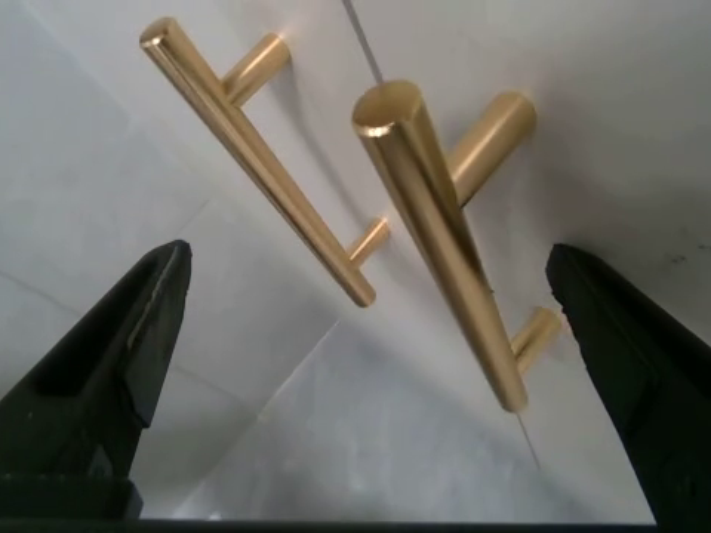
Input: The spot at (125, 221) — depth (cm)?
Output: 56.6 centimetres
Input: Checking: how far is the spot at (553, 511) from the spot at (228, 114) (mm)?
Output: 676 millimetres
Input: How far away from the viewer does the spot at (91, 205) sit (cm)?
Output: 53.1 centimetres
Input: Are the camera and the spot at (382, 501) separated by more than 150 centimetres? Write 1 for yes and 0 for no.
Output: 0
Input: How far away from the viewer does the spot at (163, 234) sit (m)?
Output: 0.607 metres
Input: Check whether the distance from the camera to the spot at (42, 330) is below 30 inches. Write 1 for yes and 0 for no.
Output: 1
